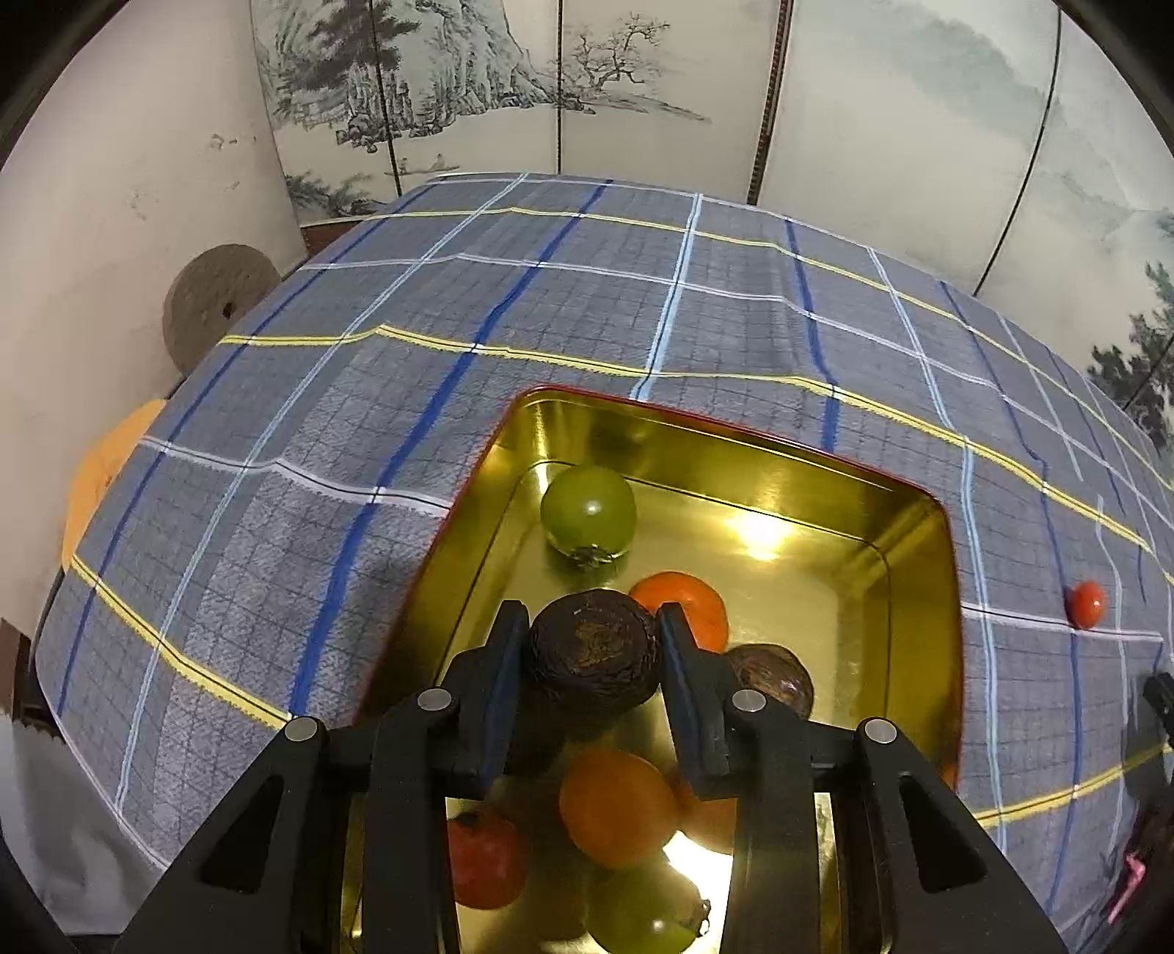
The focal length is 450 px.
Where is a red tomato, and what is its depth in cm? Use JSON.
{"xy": [486, 849], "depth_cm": 9.7}
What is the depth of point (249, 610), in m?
0.155
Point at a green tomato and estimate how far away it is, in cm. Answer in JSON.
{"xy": [588, 505], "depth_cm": 15.4}
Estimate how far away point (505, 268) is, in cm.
30.3
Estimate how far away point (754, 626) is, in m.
0.164
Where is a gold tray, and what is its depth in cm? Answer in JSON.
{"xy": [829, 558], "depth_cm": 17.9}
